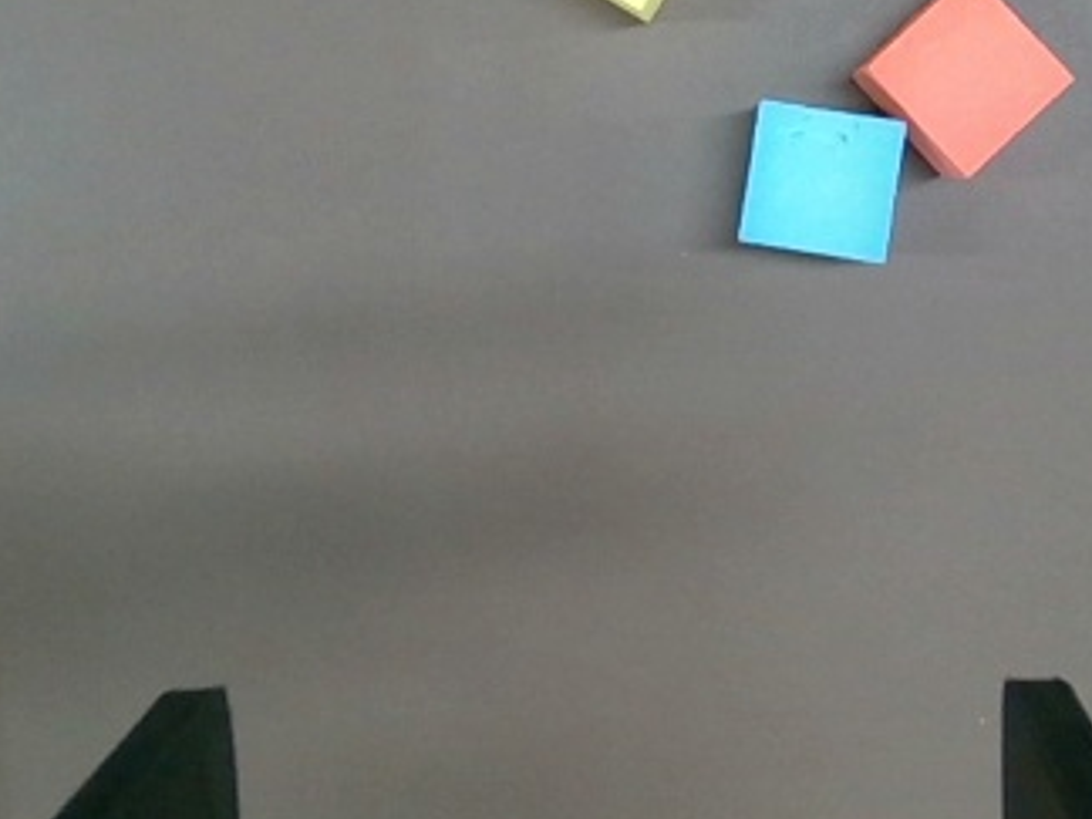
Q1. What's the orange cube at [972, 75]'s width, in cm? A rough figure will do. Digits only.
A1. 6

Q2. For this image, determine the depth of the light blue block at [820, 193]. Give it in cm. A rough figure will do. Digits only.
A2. 53

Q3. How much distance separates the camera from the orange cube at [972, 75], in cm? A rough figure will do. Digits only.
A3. 53

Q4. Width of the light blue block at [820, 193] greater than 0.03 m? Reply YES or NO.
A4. YES

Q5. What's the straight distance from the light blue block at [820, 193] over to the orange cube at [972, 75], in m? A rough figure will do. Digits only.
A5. 0.08

